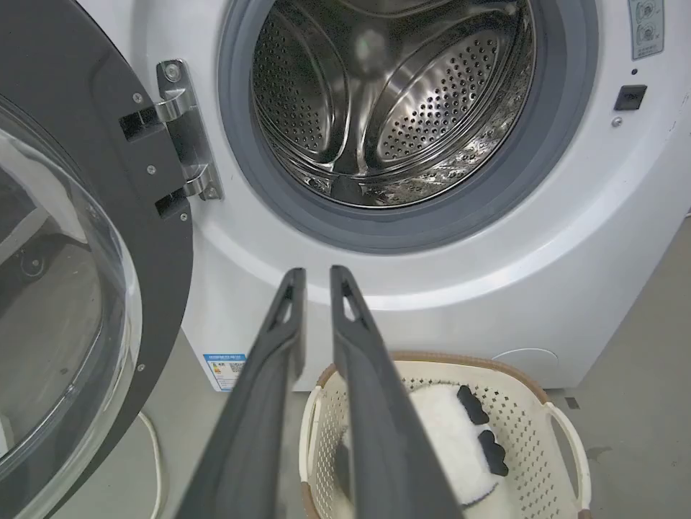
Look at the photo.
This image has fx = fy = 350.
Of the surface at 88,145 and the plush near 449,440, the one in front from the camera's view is the surface at 88,145.
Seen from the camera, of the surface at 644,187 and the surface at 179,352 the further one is the surface at 179,352.
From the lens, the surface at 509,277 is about 0.44 meters away.
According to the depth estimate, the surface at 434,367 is 0.52 meters from the camera.
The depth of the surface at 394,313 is 0.47 meters.
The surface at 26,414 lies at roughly 0.26 meters from the camera.
